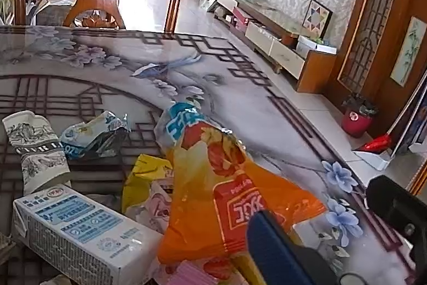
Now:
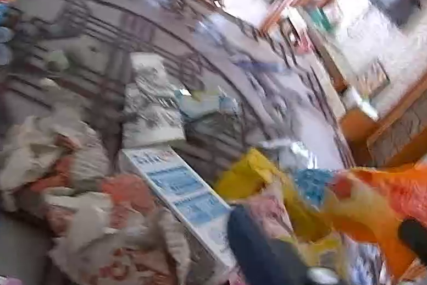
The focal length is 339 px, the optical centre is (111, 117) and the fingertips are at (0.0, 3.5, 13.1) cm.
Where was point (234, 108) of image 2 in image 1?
[122, 122]
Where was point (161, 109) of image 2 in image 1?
[38, 156]
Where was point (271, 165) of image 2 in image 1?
[165, 161]
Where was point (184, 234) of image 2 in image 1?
[78, 253]
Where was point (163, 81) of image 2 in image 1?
[40, 129]
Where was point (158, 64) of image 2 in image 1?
[30, 117]
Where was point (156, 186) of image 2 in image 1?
[45, 220]
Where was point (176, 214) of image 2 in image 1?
[65, 238]
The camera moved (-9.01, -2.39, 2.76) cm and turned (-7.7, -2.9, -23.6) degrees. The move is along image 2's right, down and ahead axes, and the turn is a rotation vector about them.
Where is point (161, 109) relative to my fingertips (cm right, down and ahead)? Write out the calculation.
In image 1: (38, 156)
Lens distortion: small
Corrected for the turn = (38, 156) rotated by (7.7, 2.9, 23.6) degrees = (55, 83)
Shift in x = 55 - 161 = -106 px
Pixels from centre = 55 - 111 = -56 px
Depth = (focal length * move right - pixels from centre * move ahead) / shift = (339 * (-9.01) - (-56) * 2.76) / (-106) = (-3054.39 - (-154.56)) / (-106) = -2899.83 / (-106) = 27.4 cm
Right of the camera = (x - centre x) * depth / focal length = (161 - 111) * 27.4 / 339 = 4.0 cm
Down from the camera = (y - centre y) * depth / focal length = (109 - 117) * 27.4 / 339 = -0.6 cm
Offset = (right, down, depth) - fingertips = (4.0, -0.6, 27.4) - (0.0, 3.5, 13.1) = (4.0, -4.1, 14.3) cm
Between the fingers? no
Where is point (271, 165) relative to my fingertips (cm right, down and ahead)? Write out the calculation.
In image 1: (165, 161)
Lens distortion: too large to triangulate
Estimated depth ~ 27.4 cm
Right of the camera ~ 14.2 cm
Down from the camera ~ 4.2 cm
Offset = (right, down, depth) - fingertips = (14.2, 4.2, 27.4) - (0.0, 3.5, 13.1) = (14.2, 0.7, 14.3) cm
Between the fingers? no
